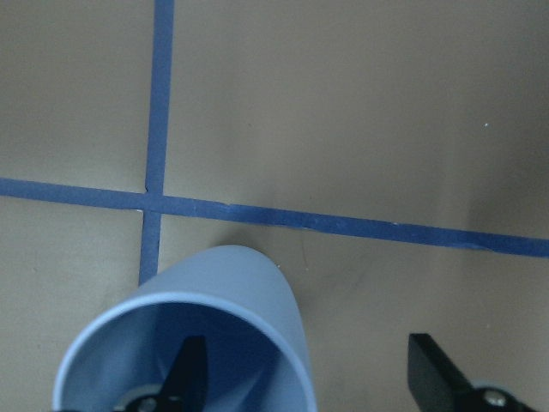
what is distance of the spot at pixel (518, 321) to the camera
Measure in cm.
Answer:
21.2 cm
what's the real distance the spot at pixel (518, 321) to the spot at pixel (129, 80)
Measure in cm.
Answer:
23.9 cm
How far back from the lens is the spot at pixel (395, 175)? Measure in cm.
Answer:
20.4 cm
distance from camera to the spot at pixel (509, 35)? Measure in cm.
Answer:
19.1 cm
I want to know how far the spot at pixel (343, 297) is from the camera. Measure in cm.
Answer:
21.5 cm
